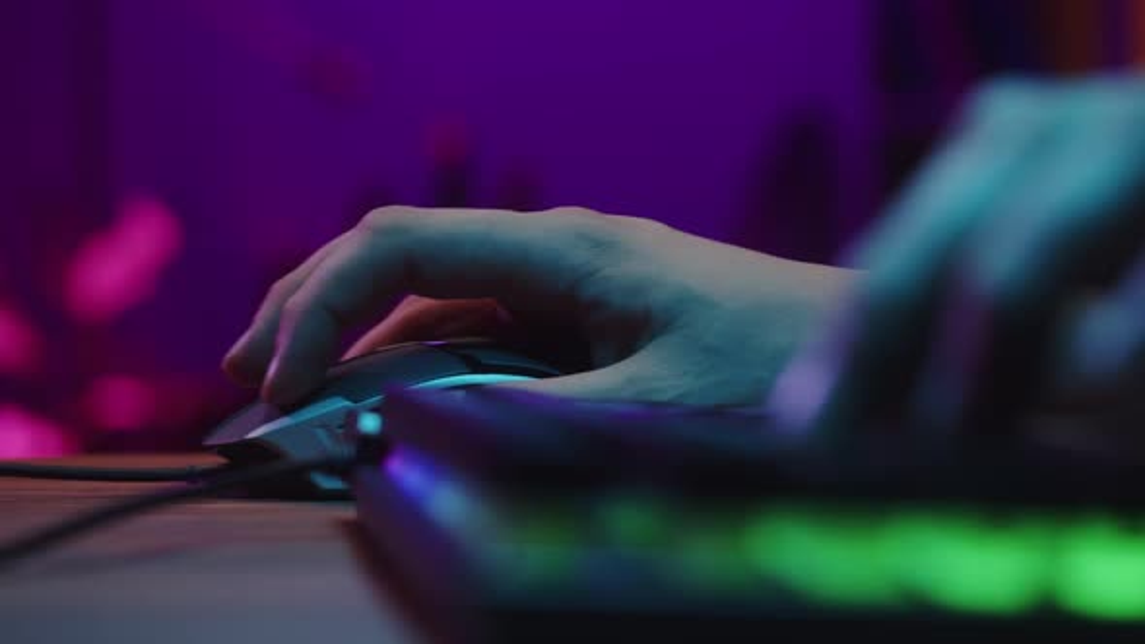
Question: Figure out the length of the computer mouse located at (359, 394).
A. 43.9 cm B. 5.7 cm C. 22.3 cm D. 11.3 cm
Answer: D

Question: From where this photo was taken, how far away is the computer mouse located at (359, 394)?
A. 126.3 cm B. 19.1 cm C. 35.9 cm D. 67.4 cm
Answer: D

